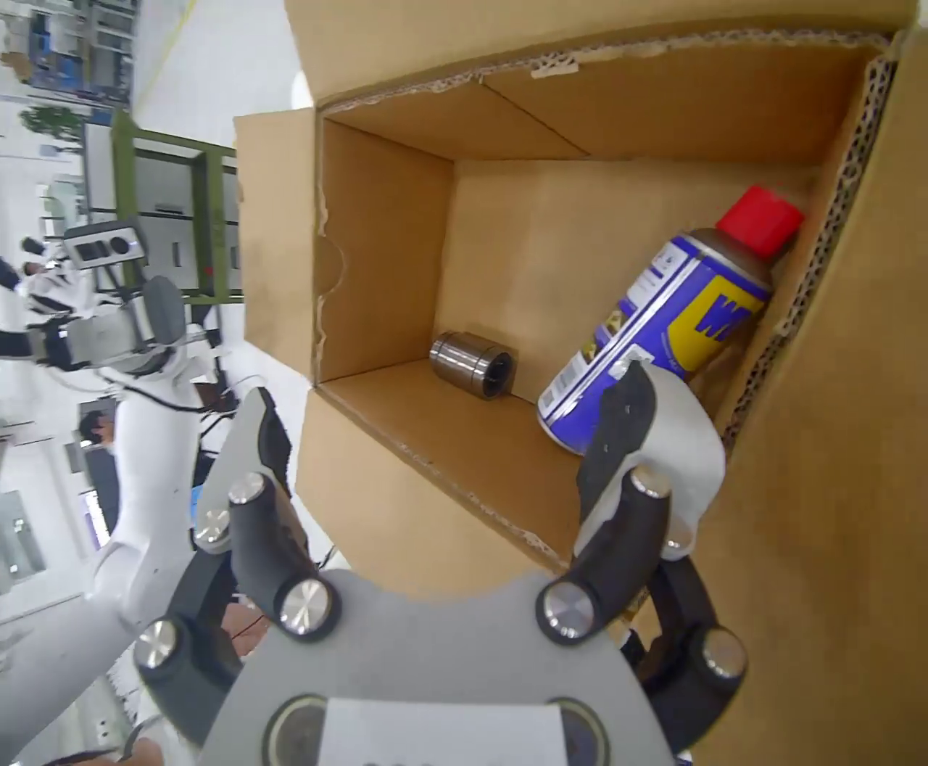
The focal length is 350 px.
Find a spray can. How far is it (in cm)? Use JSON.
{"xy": [707, 280], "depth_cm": 18.0}
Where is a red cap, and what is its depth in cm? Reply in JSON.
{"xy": [762, 222], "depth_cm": 16.6}
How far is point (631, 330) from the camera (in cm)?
21.4
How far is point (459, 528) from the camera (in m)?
0.22
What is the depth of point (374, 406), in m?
0.30
